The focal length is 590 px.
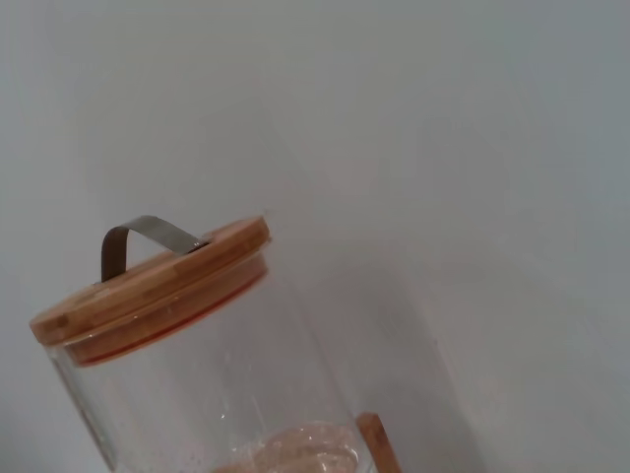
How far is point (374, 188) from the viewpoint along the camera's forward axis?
1.478ft

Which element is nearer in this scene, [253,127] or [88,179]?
[253,127]

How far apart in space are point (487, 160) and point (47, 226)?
413mm

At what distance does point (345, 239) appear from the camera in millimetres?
470

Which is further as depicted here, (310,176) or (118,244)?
(310,176)

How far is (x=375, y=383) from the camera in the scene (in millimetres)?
496

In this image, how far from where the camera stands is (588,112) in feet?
1.280

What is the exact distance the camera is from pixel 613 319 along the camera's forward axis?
16.45 inches

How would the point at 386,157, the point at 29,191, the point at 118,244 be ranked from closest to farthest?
the point at 118,244
the point at 386,157
the point at 29,191

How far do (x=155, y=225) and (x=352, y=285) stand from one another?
17.2 centimetres

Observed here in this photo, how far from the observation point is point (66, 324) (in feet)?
1.012

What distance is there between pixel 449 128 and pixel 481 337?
159mm

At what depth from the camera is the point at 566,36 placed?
384mm

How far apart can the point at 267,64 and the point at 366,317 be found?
213 millimetres

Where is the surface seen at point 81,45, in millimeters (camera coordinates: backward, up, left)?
(-503, 161, 201)

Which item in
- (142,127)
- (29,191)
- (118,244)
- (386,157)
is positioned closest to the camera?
(118,244)

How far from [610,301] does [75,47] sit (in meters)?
0.463

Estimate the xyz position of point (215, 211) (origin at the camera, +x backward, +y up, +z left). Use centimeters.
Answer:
(-50.4, 2.3, 9.0)

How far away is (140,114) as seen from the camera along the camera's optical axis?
50.2 cm

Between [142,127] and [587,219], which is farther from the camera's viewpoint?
[142,127]

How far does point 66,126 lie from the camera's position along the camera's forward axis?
53.1cm

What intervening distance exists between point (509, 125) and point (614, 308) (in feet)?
0.479

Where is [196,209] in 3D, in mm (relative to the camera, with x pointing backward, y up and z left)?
(-511, 25, 107)
